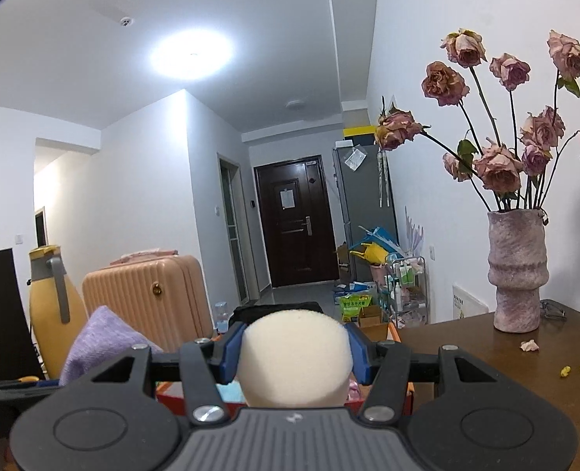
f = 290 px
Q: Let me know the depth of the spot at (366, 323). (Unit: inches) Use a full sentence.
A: Looking through the camera, the spot at (366, 323) is about 80.7in away.
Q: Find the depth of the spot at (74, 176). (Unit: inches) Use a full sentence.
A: The z-distance from the camera to the spot at (74, 176) is 122.8in.
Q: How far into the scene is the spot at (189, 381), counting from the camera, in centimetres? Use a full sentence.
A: Measured from the camera, the spot at (189, 381) is 6.7cm away.
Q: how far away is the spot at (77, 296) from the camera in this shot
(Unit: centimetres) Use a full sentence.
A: In this image, the depth of the spot at (77, 296) is roughly 47.9cm.
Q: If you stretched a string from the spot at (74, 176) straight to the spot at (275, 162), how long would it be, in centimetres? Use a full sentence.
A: The distance separating the spot at (74, 176) and the spot at (275, 162) is roughly 324.3cm.
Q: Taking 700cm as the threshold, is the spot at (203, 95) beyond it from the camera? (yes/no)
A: no
